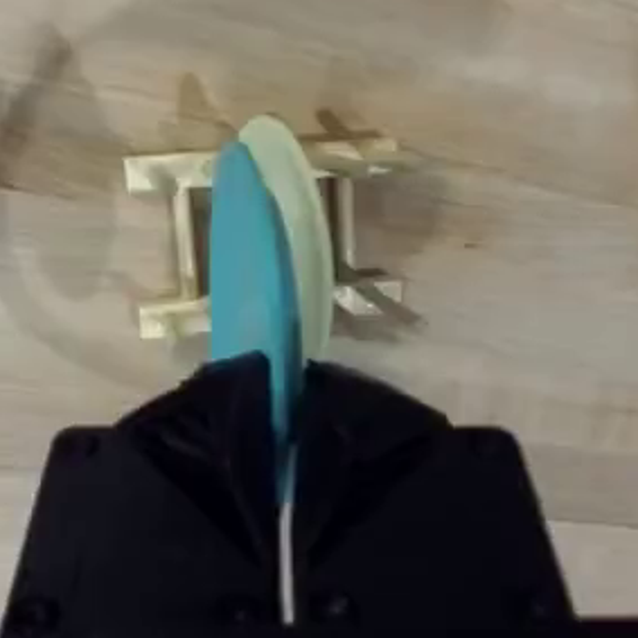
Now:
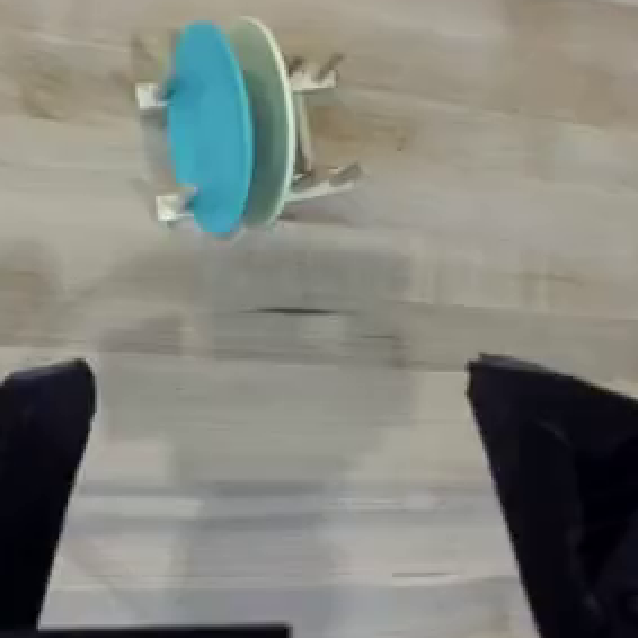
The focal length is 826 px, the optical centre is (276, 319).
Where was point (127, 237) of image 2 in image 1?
[100, 347]
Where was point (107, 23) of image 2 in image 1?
[94, 57]
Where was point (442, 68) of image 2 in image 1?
[545, 142]
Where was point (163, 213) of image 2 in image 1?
[148, 328]
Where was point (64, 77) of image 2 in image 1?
[29, 132]
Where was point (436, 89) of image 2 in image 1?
[531, 169]
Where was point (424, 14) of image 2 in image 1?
[535, 65]
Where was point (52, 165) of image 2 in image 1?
[7, 251]
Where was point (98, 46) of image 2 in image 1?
[79, 89]
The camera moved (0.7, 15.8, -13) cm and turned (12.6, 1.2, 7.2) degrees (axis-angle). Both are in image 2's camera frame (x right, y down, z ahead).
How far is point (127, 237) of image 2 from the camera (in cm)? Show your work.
Same point in image 1: (100, 347)
Lens distortion: small
Without the rotation = (100, 347) rotated by (-12.6, -1.2, -7.2) degrees = (92, 558)
Disparity in y = 558 - 237 = 321 px
Pixels from centre = 558 - 319 = 239 px
Depth = (focal length * move down - pixels from centre * move ahead) / disparity = (826 * 15.8 - 239 * (-13)) / 321 = (13050.8 - (-3107)) / 321 = 16157.8 / 321 = 50.3 cm
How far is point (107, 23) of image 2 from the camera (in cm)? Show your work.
Same point in image 1: (94, 57)
Lens distortion: small
Without the rotation = (94, 57) rotated by (-12.6, -1.2, -7.2) degrees = (64, 270)
Disparity in y = 270 - 23 = 247 px
Pixels from centre = 270 - 319 = -49 px
Depth = (focal length * move down - pixels from centre * move ahead) / disparity = (826 * 15.8 - (-49) * (-13)) / 247 = (13050.8 - 637) / 247 = 12413.8 / 247 = 50.3 cm
